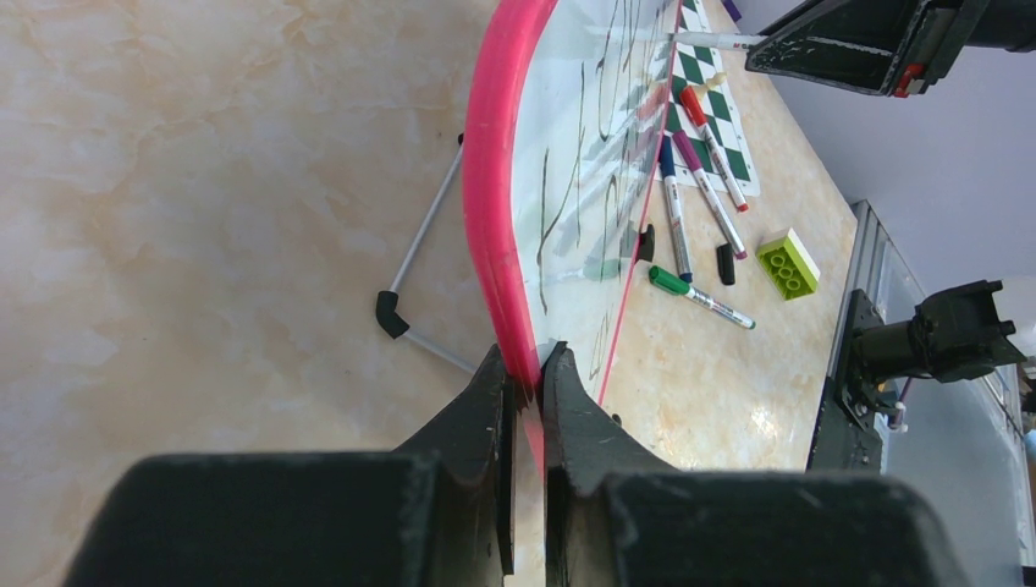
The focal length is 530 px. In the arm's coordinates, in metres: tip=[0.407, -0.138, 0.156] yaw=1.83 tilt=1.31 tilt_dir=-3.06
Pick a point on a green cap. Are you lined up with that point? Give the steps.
Green cap: at (667, 281)
Where the gripper would land, going straight down: (365, 423)
Error right in the image: about 0.237 m
Error up in the image: about 0.134 m
Image right, in the arm's axes = (cos(yaw), sin(yaw)) = (cos(1.83), sin(1.83)) = (-0.256, 0.967)
Image up, in the arm's axes = (-sin(yaw), cos(yaw)) = (-0.967, -0.256)
Move = error right * image right + error up * image up = 0.237 * (-0.256, 0.967) + 0.134 * (-0.967, -0.256) = (-0.190, 0.195) m
Target = tip + move = (0.407, -0.138) + (-0.190, 0.195) = (0.217, 0.057) m
Distance to move = sqrt((-0.190)^2 + 0.195^2) = 0.272 m
Lined up (within 0.02 m)? 0.272 >= 0.02, so no
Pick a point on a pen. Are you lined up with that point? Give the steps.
Pen: at (684, 147)
Where the gripper would land, going straight down: (365, 423)
Error right in the image: about 0.282 m
Error up in the image: about 0.288 m
Image right, in the arm's axes = (cos(yaw), sin(yaw)) = (cos(1.83), sin(1.83)) = (-0.256, 0.967)
Image up, in the arm's axes = (-sin(yaw), cos(yaw)) = (-0.967, -0.256)
Move = error right * image right + error up * image up = 0.282 * (-0.256, 0.967) + 0.288 * (-0.967, -0.256) = (-0.351, 0.199) m
Target = tip + move = (0.407, -0.138) + (-0.351, 0.199) = (0.056, 0.061) m
Distance to move = sqrt((-0.351)^2 + 0.199^2) = 0.403 m
Lined up (within 0.02 m)? 0.403 >= 0.02, so no
